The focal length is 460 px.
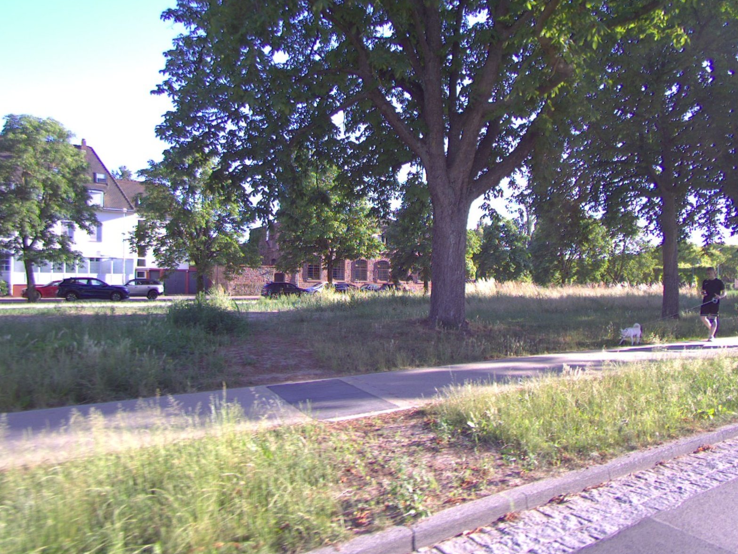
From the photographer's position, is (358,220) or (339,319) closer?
(339,319)

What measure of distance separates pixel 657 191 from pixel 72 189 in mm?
30803

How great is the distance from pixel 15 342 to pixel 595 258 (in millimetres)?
52931

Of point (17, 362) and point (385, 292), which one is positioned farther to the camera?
point (385, 292)

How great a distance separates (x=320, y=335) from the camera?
29.5 feet

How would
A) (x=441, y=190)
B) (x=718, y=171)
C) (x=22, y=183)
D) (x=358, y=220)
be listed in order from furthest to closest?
1. (x=358, y=220)
2. (x=22, y=183)
3. (x=718, y=171)
4. (x=441, y=190)

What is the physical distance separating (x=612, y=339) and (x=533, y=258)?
45771mm

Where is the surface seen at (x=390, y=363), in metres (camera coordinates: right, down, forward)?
(0.34, 1.34, 7.47)

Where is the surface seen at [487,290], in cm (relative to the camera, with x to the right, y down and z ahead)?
(636, 71, 2527)

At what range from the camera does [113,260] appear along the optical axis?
40.1 m

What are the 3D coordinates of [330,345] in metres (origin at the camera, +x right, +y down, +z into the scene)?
(-0.68, 1.17, 8.17)

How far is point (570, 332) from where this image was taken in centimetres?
1073

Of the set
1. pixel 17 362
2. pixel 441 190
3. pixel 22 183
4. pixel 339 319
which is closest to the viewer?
pixel 17 362

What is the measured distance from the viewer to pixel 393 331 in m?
9.48

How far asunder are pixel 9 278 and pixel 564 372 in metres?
43.3

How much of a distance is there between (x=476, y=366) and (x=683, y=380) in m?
2.76

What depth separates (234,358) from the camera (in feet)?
22.7

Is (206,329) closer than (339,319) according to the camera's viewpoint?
Yes

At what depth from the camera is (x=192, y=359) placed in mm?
6528

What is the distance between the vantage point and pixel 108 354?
626 centimetres

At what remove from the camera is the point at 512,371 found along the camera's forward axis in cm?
711

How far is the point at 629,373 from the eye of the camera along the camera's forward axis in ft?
20.6

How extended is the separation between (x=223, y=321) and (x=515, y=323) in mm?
6965
